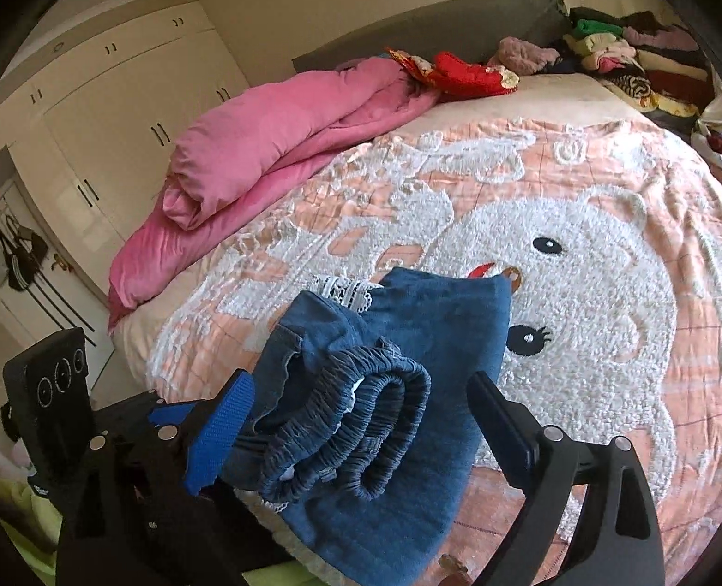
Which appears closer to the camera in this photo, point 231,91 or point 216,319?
point 216,319

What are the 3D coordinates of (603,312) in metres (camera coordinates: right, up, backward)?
(0.183, -0.014, -0.156)

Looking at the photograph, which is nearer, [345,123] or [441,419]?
[441,419]

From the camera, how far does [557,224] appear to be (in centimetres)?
24.0

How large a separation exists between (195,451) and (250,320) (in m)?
0.29

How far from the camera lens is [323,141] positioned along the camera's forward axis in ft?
2.17

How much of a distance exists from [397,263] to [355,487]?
220 millimetres

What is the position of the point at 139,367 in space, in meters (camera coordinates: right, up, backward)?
(-0.451, -0.150, -0.431)

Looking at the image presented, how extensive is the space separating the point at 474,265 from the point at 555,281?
0.258ft

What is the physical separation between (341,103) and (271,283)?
0.58 metres

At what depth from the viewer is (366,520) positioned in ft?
0.46

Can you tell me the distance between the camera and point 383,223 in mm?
359

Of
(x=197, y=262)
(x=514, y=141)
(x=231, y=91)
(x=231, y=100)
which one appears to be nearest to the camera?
(x=514, y=141)

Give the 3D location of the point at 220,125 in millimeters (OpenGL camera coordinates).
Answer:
(-307, 369, -485)

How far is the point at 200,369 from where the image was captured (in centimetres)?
32.7

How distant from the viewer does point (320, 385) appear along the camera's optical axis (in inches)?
6.10

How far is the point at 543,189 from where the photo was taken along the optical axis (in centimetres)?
28.5

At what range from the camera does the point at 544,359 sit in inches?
6.31

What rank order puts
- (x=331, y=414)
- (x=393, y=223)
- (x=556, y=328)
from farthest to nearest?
(x=393, y=223), (x=556, y=328), (x=331, y=414)

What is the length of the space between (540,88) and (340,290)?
1.13 metres

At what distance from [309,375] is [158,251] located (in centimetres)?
62.8

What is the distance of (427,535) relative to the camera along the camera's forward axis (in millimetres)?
118

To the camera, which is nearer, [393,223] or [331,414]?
[331,414]
